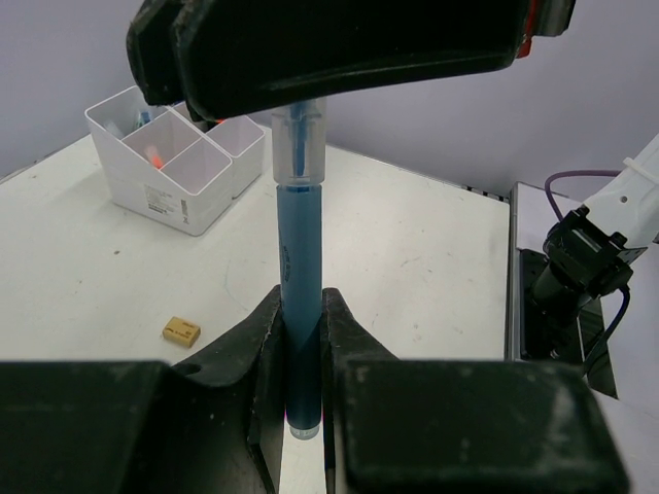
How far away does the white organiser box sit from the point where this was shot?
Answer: About 51.0 cm.
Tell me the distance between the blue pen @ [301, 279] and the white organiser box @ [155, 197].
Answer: About 46.1 cm.
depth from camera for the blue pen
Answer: About 10.5 cm.
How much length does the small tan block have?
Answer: About 3.7 cm.
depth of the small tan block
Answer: About 42.2 cm.
